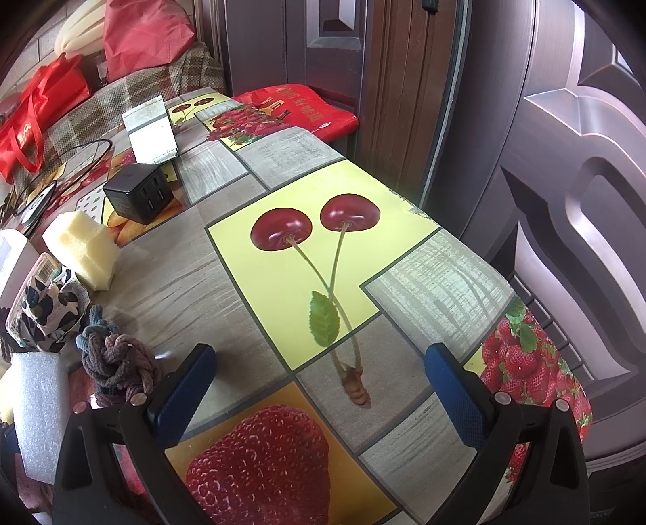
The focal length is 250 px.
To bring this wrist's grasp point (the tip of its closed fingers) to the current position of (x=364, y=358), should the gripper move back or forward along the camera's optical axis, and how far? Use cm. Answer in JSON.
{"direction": "back", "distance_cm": 2.0}

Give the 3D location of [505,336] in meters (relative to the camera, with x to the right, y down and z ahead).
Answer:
(0.101, 0.034, 0.106)

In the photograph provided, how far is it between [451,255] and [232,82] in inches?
28.18

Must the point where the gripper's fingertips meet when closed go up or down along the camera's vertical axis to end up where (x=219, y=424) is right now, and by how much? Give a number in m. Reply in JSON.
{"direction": "down", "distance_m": 0.032}

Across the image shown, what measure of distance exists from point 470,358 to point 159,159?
1.086 ft

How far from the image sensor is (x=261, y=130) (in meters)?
0.233

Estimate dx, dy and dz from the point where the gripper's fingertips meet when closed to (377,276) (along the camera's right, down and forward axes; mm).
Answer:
(30, -35, 4)

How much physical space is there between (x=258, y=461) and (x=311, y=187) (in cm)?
17.5

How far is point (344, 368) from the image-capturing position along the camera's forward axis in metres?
0.107

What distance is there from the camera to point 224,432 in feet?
0.296

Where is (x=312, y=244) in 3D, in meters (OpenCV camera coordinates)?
(-0.005, -0.018, 0.147)

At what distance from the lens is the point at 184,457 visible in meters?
0.080

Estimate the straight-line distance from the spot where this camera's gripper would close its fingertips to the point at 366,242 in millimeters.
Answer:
63

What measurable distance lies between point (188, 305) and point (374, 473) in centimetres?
12.8

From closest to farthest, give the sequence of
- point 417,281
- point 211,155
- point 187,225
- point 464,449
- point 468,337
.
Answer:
point 464,449
point 468,337
point 417,281
point 187,225
point 211,155

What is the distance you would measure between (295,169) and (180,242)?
0.106m

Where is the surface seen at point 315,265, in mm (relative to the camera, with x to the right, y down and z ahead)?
(-3, -5, 139)

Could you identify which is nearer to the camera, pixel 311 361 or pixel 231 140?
pixel 311 361

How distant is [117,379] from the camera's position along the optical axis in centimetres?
7.5

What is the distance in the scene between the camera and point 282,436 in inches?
3.54

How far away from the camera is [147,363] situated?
0.091 meters

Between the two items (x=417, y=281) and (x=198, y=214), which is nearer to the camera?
(x=417, y=281)

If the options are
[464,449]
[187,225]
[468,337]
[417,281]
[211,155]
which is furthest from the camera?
[211,155]

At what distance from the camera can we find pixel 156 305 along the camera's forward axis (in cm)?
12.7

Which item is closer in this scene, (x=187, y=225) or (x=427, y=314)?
(x=427, y=314)

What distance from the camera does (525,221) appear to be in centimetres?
28.3

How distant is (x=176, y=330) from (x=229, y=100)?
15.92 inches
